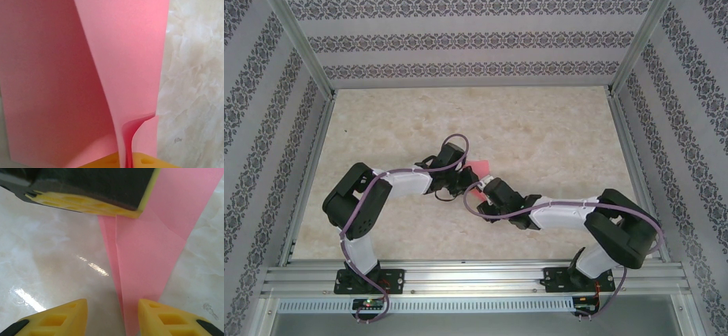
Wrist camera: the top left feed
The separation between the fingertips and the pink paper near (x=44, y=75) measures 59mm.
